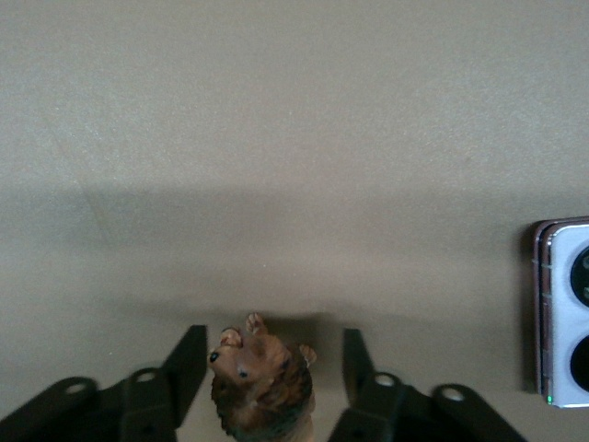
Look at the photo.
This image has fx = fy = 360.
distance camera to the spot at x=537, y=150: 15.8 cm
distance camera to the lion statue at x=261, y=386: 11.3 cm
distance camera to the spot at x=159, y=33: 16.3 cm
